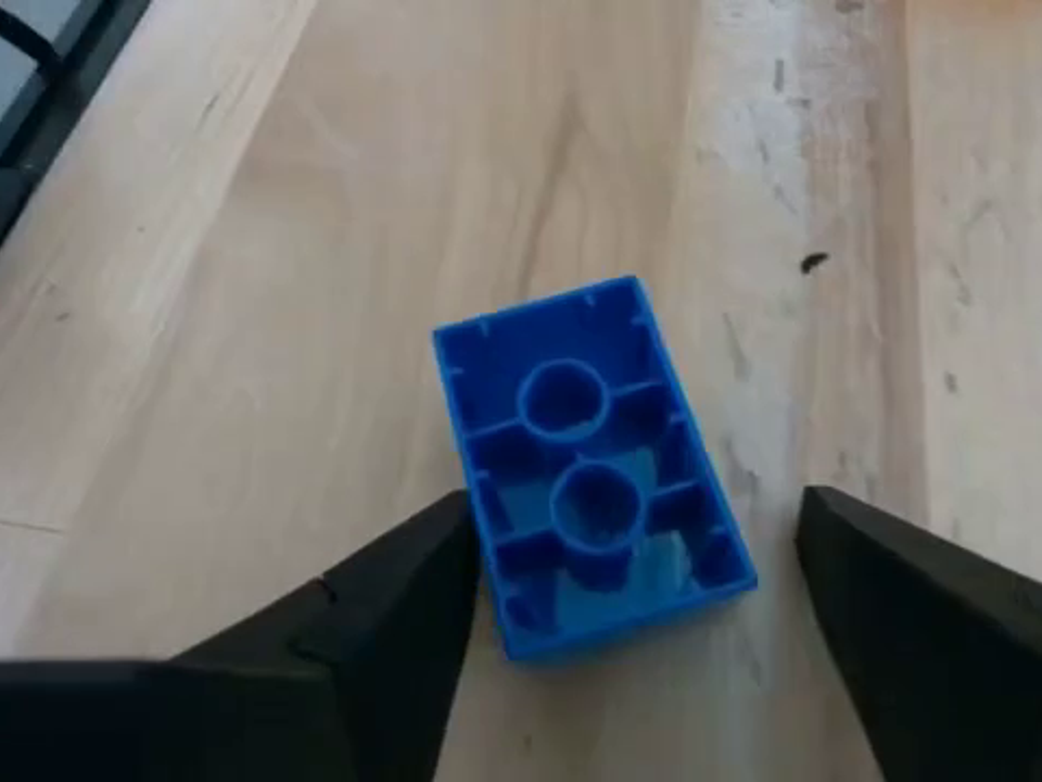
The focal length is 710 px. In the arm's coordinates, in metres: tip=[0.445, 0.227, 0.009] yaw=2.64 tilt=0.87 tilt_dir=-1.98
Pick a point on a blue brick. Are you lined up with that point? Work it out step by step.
Blue brick: at (589, 465)
Where the gripper would land if lowered straight down: (639, 513)
Offset right in the image ≈ -0.005 m
Offset up in the image ≈ -0.001 m
Image right, in the arm's axes = (cos(yaw), sin(yaw)) = (cos(2.64), sin(2.64)) = (-0.877, 0.481)
Image up, in the arm's axes = (-sin(yaw), cos(yaw)) = (-0.481, -0.877)
Move = offset right · image right + offset up · image up = -0.005 · (-0.877, 0.481) + (-0.001) · (-0.481, -0.877) = (0.005, -0.002) m
Goal = tip + move = (0.445, 0.227) + (0.005, -0.002) = (0.450, 0.225) m
Distance to move = √(0.005² + (-0.002)²) = 0.005 m
Lined up (within 0.02 m)? 0.005 < 0.02, so yes
